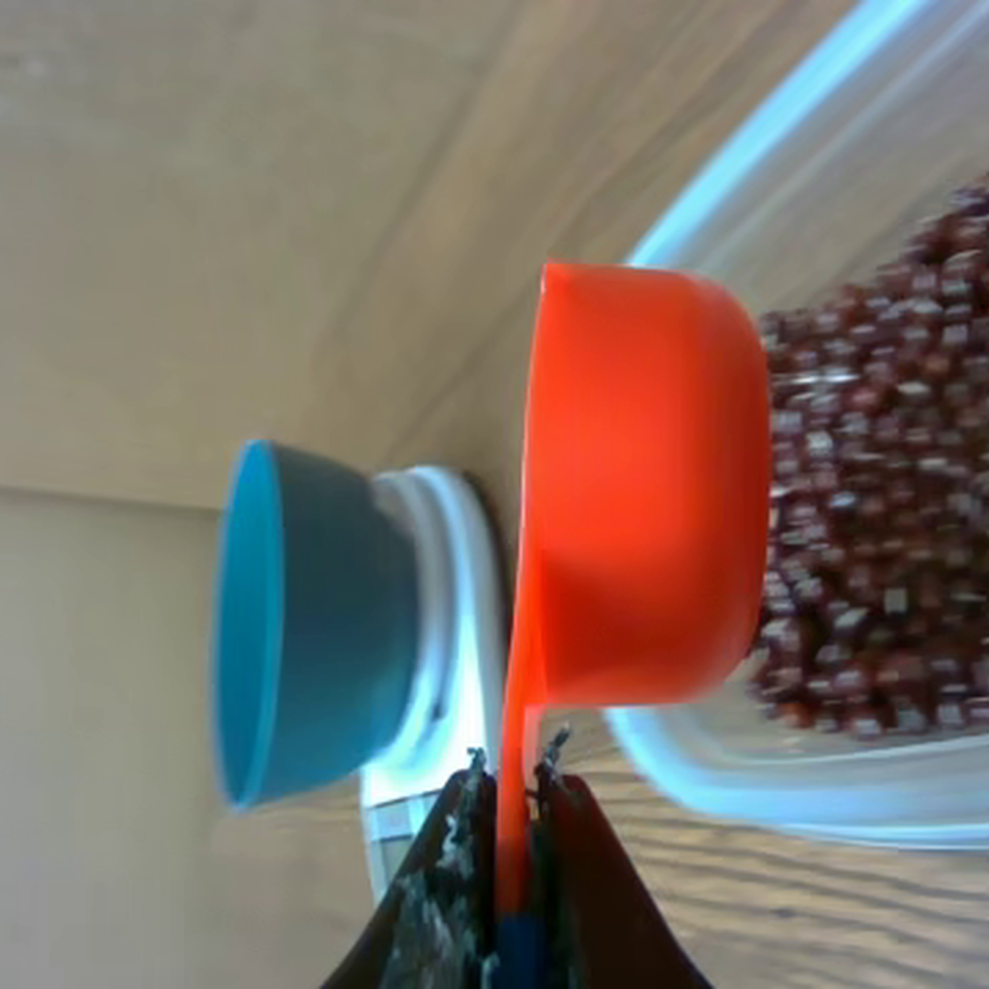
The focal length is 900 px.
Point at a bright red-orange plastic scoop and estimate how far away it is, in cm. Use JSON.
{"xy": [646, 435], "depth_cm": 10.0}
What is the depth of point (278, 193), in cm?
58.3
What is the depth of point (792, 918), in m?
0.234
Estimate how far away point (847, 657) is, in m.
0.175
